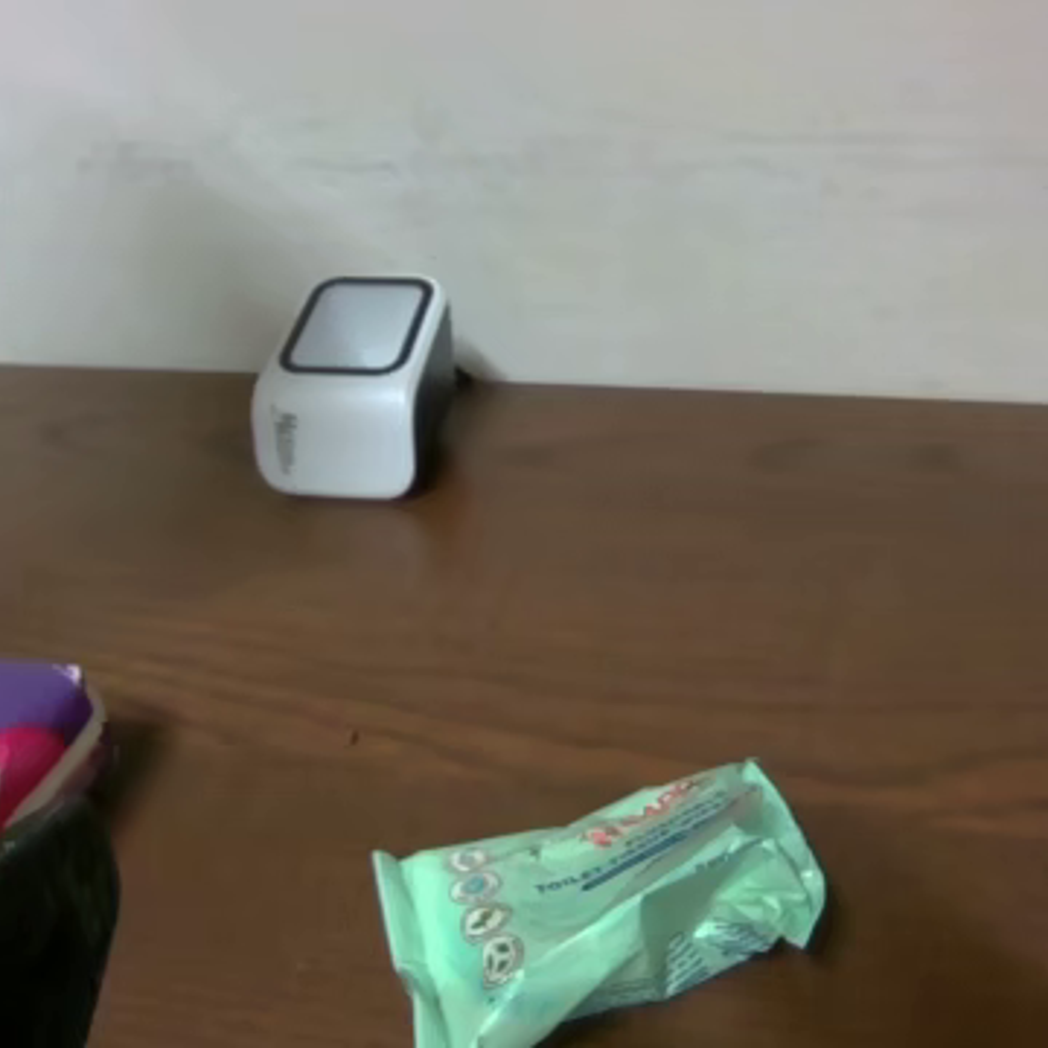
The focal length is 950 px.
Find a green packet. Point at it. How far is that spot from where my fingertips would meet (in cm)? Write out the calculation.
Where the fingertips would meet: pixel (566, 867), depth ≈ 9.5 cm
Green packet: pixel (554, 927), depth ≈ 24.3 cm
Ahead = object depth − fingertip depth = 24.3 − 9.5 = 14.8 cm
Right of the fingertips ≈ -0.3 cm
Down from the fingertips ≈ 7.0 cm
Distance = √(ahead² + right² + down²) = √(14.8² + (-0.3)² + 7.0²) = 16.4 cm
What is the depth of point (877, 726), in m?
0.342
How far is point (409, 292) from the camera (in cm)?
52.8
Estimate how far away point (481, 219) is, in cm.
58.2
